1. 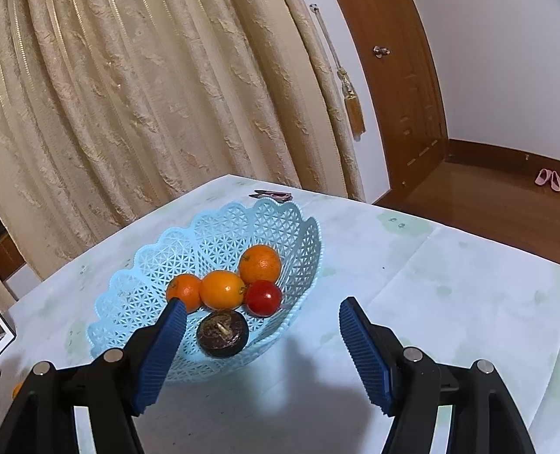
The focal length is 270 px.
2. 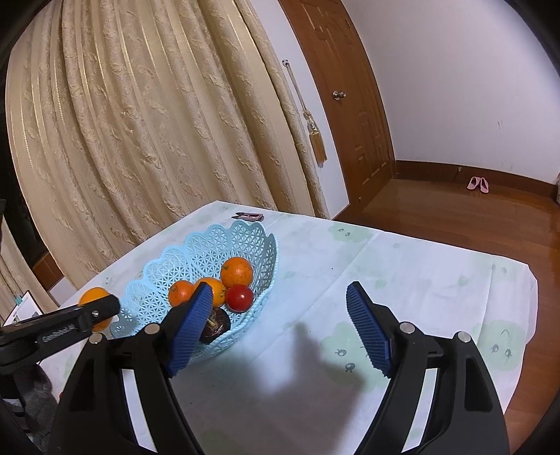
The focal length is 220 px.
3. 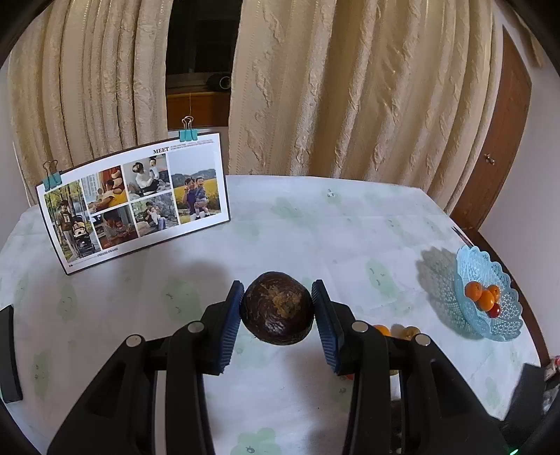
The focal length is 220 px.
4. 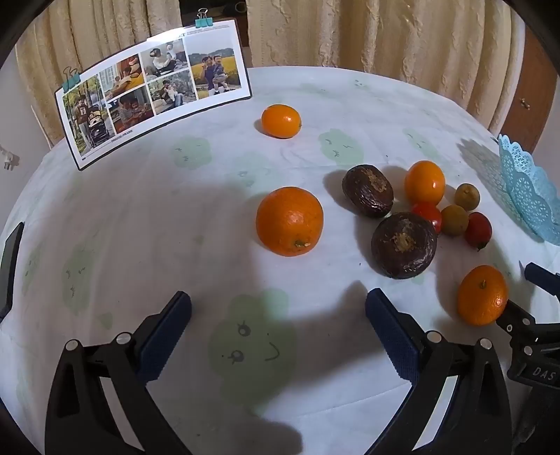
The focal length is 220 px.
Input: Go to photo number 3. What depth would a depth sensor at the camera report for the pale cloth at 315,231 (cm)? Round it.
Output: 35 cm.
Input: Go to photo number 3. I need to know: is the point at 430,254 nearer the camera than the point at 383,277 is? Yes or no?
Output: No.
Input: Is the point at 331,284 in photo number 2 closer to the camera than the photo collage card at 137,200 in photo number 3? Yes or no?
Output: Yes.
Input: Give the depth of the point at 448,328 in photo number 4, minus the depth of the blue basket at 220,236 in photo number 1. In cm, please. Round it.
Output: -20 cm.
